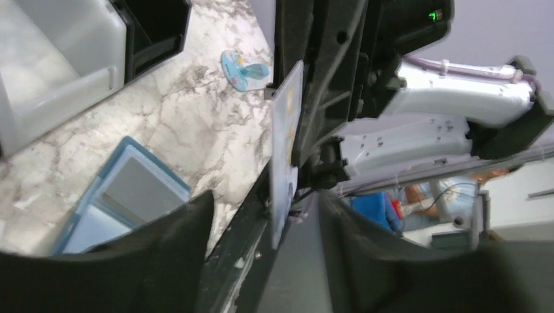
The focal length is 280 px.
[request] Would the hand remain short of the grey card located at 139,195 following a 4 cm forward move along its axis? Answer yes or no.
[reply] Yes
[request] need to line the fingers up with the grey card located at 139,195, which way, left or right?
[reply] Left
